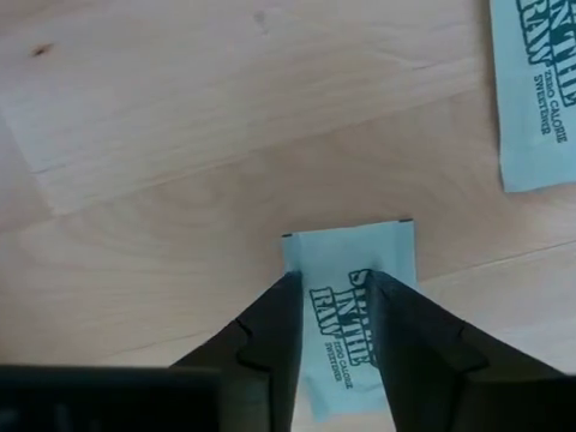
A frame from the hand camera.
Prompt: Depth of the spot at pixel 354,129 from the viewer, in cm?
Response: 9.9 centimeters

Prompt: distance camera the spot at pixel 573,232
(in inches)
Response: 4.2 inches

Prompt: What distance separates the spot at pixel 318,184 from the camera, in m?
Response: 0.104 meters

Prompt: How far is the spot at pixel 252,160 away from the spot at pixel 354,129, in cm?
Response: 2.7 centimeters

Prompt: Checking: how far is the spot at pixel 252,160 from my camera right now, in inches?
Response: 4.0 inches

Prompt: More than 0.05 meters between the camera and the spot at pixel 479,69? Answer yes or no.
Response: yes

